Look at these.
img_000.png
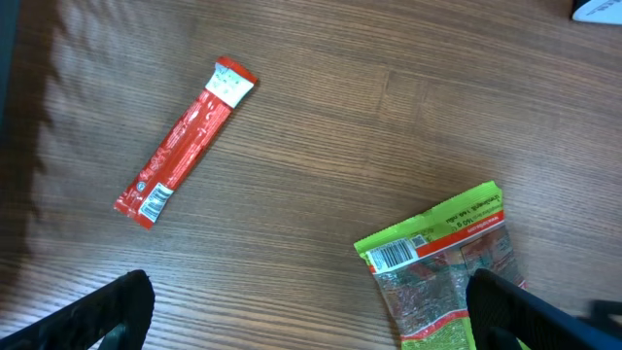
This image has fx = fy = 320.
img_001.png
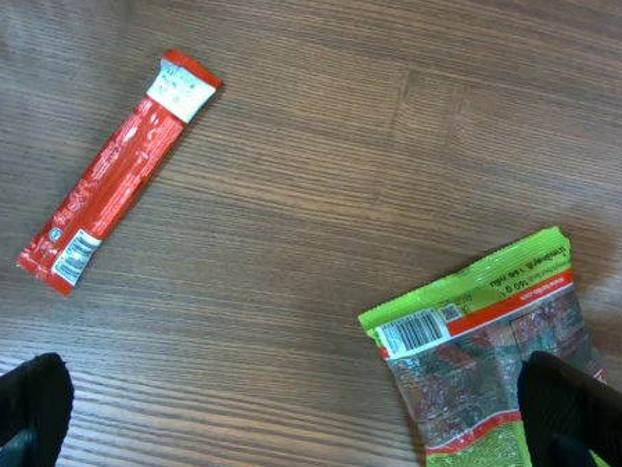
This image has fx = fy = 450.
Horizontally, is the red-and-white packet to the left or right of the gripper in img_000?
left
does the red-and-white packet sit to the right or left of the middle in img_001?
left
